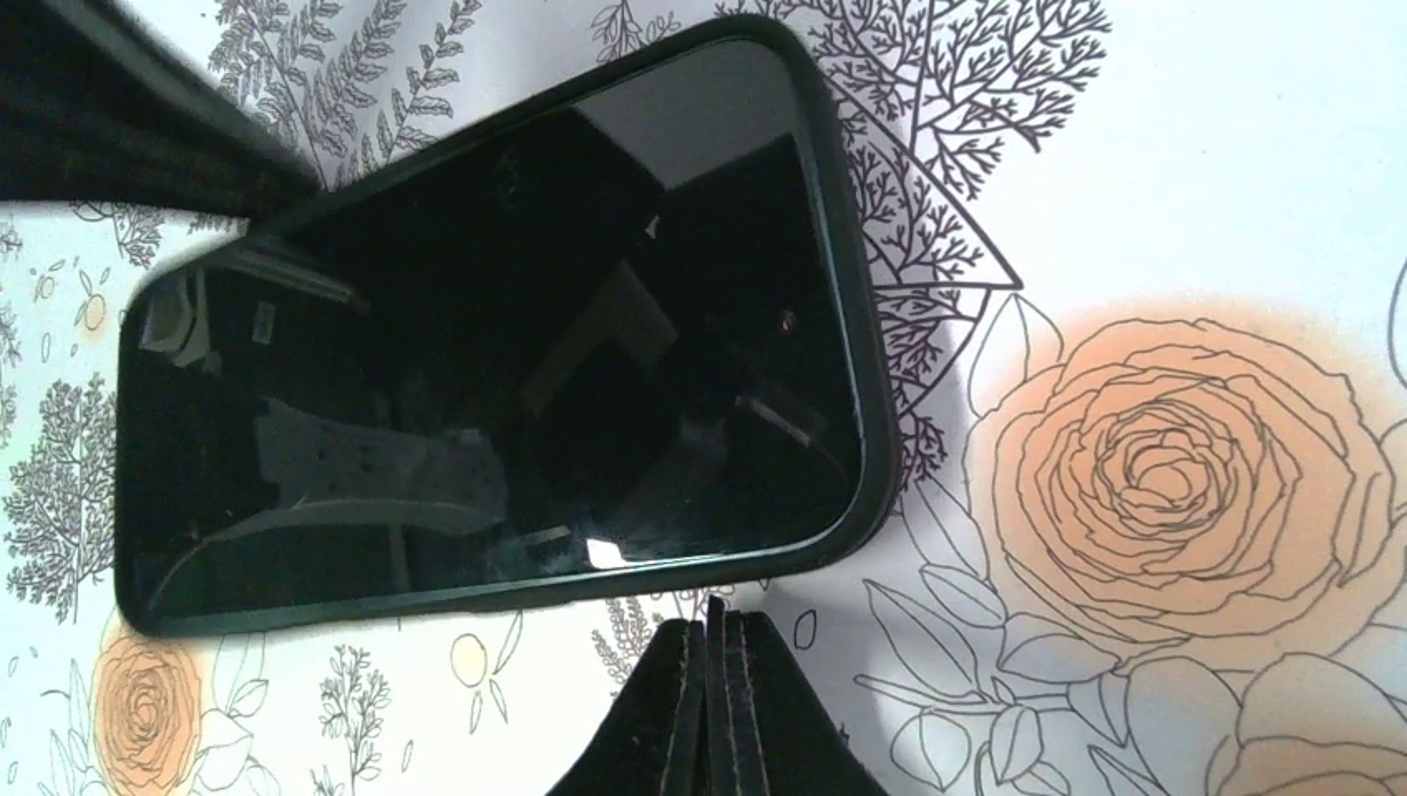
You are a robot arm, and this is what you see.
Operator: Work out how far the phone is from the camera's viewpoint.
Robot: approx. 113mm
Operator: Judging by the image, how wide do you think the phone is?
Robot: approx. 79mm
